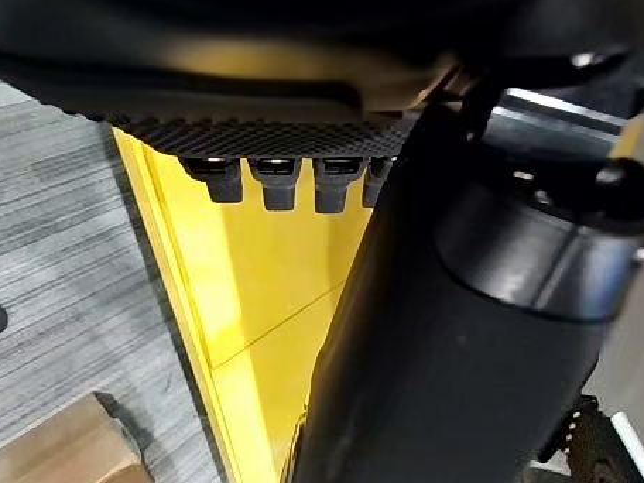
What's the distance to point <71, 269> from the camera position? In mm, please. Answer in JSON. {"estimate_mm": 708}
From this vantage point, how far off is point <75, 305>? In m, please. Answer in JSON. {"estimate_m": 0.74}
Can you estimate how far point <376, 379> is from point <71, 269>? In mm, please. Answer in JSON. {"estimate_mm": 766}
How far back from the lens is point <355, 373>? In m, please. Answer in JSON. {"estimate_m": 0.08}
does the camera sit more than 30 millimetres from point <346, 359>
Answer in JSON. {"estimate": true}
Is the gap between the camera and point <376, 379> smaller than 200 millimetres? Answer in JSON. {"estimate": true}
